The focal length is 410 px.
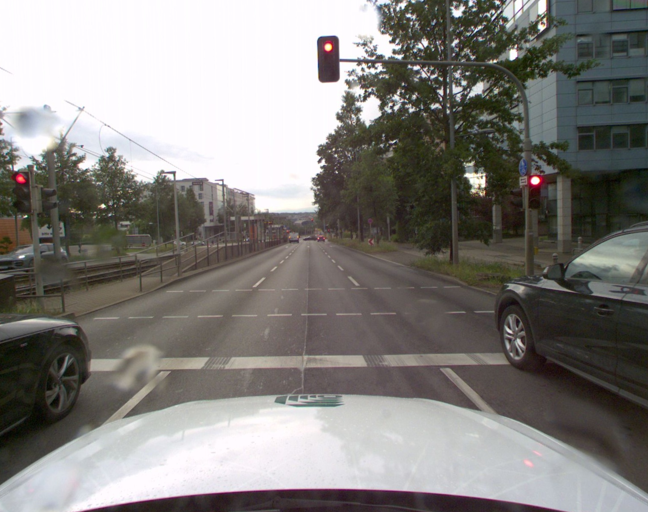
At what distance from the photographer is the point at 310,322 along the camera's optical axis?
7.47 meters

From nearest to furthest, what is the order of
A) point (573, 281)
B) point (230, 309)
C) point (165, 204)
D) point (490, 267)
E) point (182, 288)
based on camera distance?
point (573, 281) < point (230, 309) < point (182, 288) < point (490, 267) < point (165, 204)

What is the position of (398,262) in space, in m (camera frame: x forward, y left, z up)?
(22.85, -4.01, -0.36)

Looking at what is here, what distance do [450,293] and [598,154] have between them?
92.6ft

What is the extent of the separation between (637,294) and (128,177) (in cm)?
5879

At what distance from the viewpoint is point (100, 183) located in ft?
170

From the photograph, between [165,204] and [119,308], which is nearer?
[119,308]

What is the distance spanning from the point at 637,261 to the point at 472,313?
509 centimetres

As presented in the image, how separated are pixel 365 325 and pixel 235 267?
15207mm

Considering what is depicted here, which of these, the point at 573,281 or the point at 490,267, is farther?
the point at 490,267

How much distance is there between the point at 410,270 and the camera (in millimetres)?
18384

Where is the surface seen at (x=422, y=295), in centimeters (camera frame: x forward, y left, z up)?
(1096, -253, -100)

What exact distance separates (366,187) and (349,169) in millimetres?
8077

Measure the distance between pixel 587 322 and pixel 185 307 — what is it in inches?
307

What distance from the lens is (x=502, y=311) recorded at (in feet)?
17.3

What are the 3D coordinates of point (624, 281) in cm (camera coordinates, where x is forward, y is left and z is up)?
(333, -231, -19)

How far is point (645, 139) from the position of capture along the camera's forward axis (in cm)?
3427

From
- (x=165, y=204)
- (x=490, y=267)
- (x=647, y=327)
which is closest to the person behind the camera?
(x=647, y=327)

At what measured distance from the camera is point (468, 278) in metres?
13.5

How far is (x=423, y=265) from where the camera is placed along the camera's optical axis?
61.2ft

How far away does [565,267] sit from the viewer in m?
4.17

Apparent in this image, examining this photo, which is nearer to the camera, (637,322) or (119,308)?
(637,322)

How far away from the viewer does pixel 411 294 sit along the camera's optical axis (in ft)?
36.7
